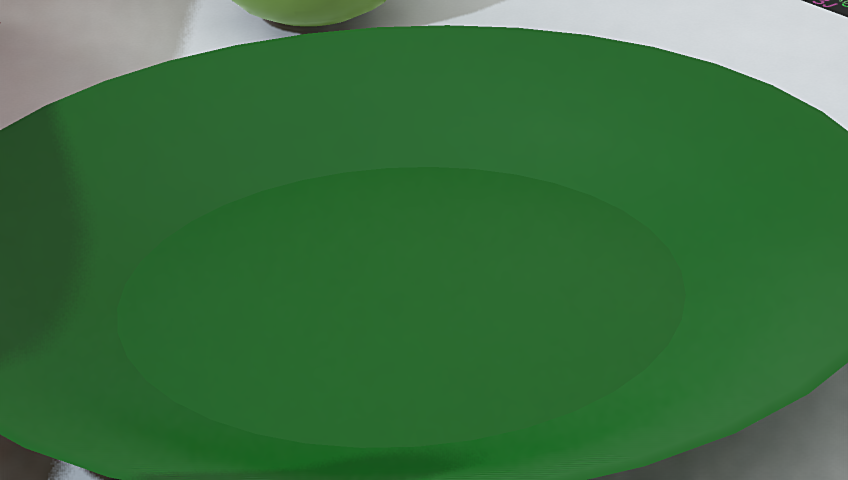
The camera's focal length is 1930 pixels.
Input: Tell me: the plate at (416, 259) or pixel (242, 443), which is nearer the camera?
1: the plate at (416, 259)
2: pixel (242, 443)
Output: 2
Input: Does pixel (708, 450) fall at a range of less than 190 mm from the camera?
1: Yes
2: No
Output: 2
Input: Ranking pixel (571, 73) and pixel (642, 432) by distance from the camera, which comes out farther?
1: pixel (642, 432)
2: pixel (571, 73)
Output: 2
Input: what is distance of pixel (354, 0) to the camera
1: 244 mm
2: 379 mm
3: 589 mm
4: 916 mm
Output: 3
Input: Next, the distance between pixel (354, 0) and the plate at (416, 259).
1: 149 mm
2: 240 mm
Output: 1
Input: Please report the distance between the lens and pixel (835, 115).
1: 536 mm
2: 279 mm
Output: 1
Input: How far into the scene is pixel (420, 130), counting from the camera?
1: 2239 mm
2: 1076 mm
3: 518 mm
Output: 3
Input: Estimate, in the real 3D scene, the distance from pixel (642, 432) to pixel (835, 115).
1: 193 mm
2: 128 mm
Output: 1
